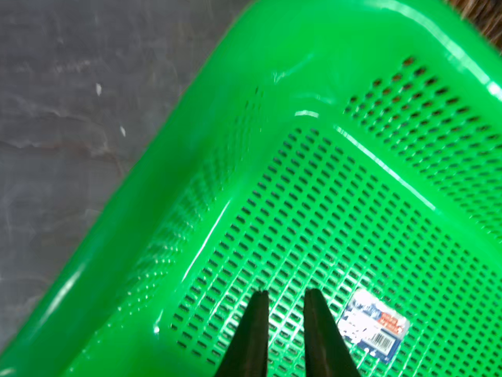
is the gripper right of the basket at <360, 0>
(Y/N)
N

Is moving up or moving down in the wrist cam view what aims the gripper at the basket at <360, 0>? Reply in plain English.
In the camera picture, the jaws need to travel toward the basket at <360, 0> by going up.

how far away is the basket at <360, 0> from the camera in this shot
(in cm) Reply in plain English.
The basket at <360, 0> has a depth from the camera of 9.7 cm.

